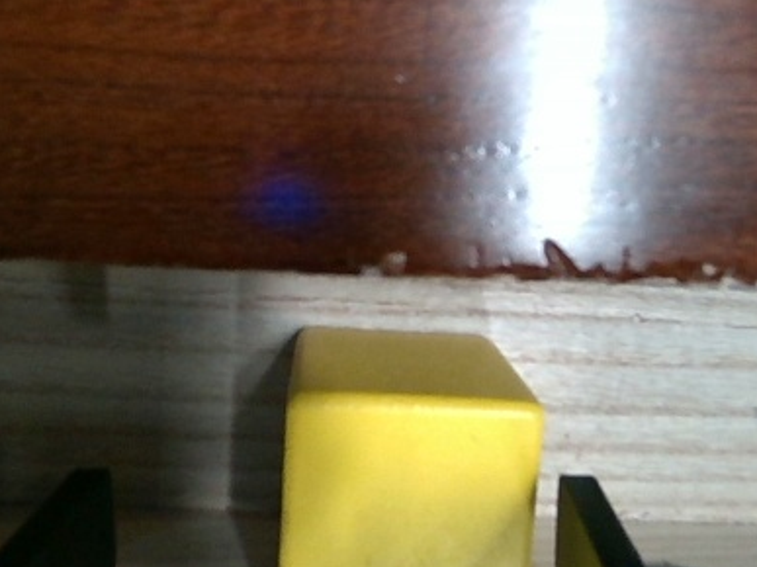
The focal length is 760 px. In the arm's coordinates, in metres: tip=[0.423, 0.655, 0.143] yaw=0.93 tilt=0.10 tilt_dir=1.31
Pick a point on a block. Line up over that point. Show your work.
Block: at (415, 429)
Where the gripper would land: (342, 493)
Gap right in the picture ≈ 0.014 m
Gap up in the picture ≈ 0.022 m
Picture right, in the arm's axes = (cos(yaw), sin(yaw)) = (cos(0.93), sin(0.93)) = (0.598, 0.802)
Picture up, in the arm's axes = (-sin(yaw), cos(yaw)) = (-0.802, 0.598)
Move = gap right × picture right + gap up × picture up = 0.014 × (0.598, 0.802) + 0.022 × (-0.802, 0.598) = (-0.009, 0.024) m
New position = tip + move = (0.423, 0.655) + (-0.009, 0.024) = (0.414, 0.679) m
Distance to move = √((-0.009)² + 0.024²) = 0.026 m
Lined up to begin with (within 0.02 m)? 0.026 ≥ 0.02, so no
